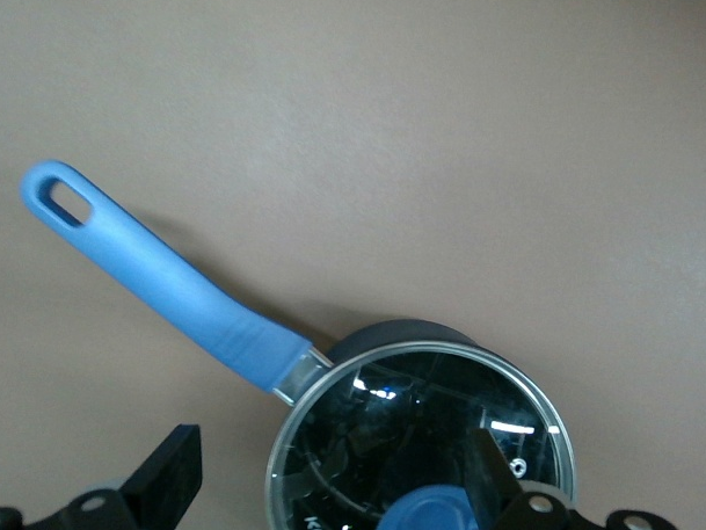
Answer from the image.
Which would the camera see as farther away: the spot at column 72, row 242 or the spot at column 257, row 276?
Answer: Farther: the spot at column 257, row 276
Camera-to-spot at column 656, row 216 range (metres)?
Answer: Somewhere near 0.32 m.
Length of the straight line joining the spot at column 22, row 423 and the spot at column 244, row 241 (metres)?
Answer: Approximately 0.21 m.
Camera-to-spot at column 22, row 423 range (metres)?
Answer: It's 0.33 m away.
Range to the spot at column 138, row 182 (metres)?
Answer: It's 0.32 m away.
